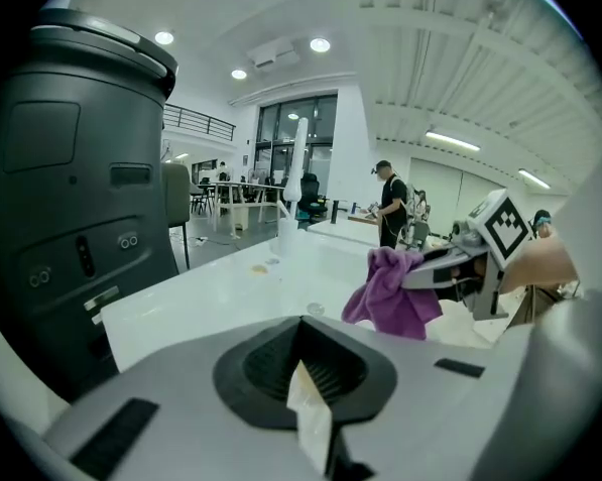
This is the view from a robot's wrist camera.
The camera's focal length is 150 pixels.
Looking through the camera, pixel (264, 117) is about 14.5ft away.
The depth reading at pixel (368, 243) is 2.3ft.
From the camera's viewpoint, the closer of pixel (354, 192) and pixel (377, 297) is pixel (377, 297).
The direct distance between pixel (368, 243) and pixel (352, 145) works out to 13.1ft.
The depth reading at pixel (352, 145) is 11.8ft.
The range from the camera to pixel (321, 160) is 14.1ft.
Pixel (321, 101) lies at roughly 12.2ft from the camera.
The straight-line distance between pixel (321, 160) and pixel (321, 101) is 6.5ft.
